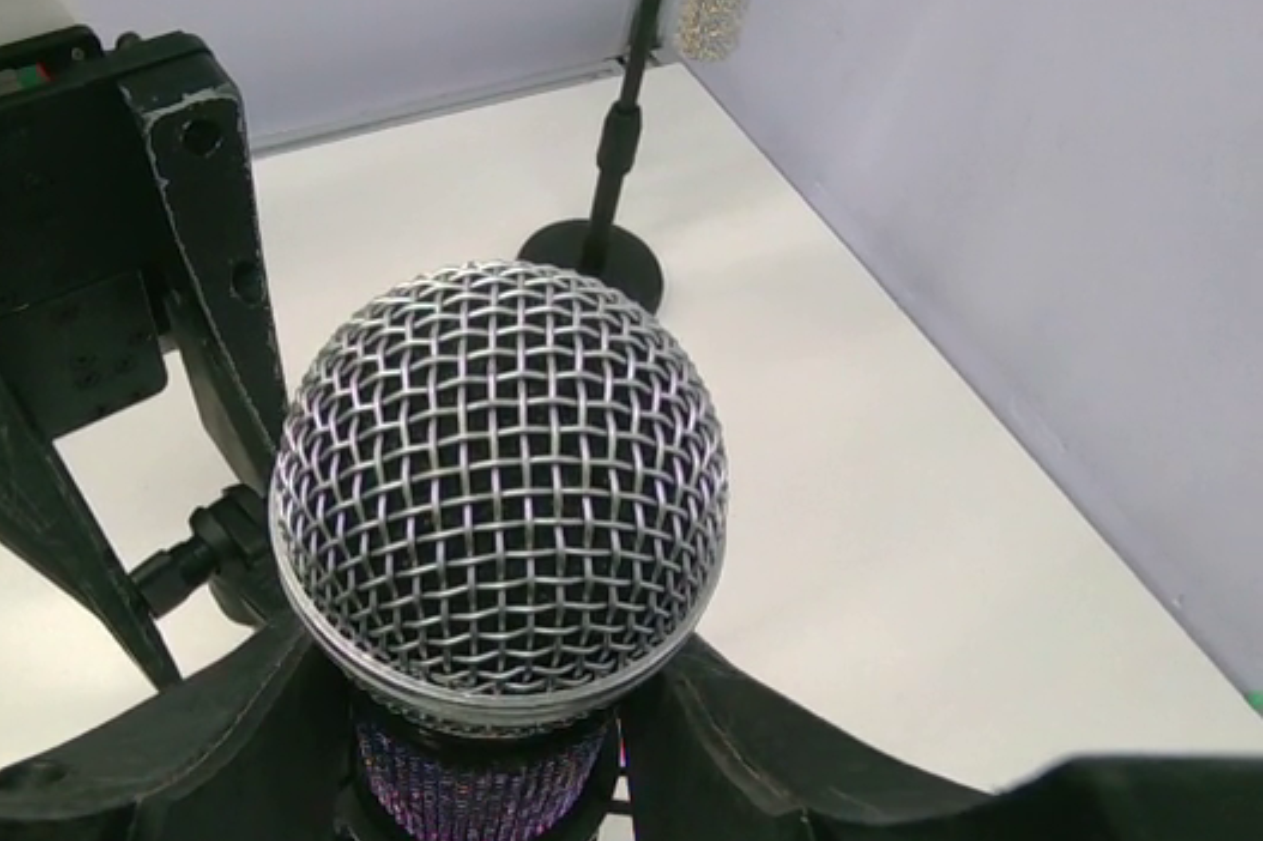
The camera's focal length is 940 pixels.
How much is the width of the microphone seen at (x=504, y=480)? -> 47 millimeters
